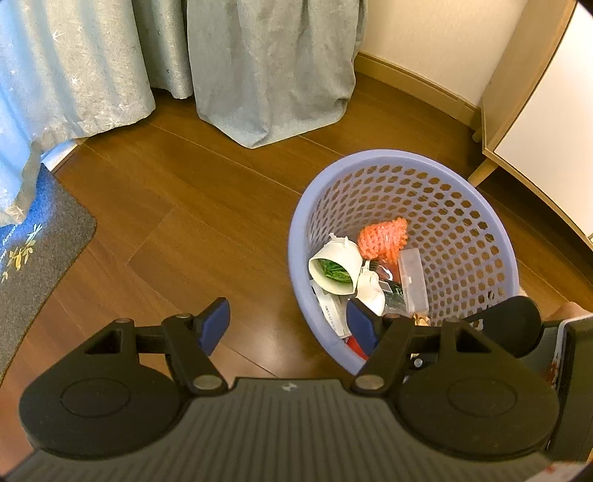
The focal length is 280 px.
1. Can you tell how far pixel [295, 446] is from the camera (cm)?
4.4
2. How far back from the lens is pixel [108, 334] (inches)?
3.0
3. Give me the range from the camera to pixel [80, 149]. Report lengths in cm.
53.6
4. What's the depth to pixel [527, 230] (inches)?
19.4
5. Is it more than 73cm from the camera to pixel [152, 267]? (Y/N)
N.
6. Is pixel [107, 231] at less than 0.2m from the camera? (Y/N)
N.
